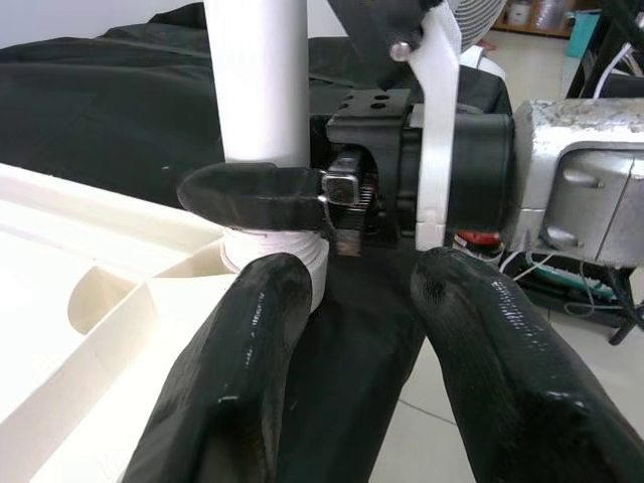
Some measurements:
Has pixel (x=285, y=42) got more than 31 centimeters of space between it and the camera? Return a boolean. false
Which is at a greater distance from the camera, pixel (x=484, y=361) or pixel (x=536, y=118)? pixel (x=536, y=118)
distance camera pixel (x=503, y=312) 6.6 centimeters
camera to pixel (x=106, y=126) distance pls 36.6 centimeters
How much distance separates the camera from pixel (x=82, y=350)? 14.9 centimeters
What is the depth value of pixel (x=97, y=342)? 15.3 centimeters
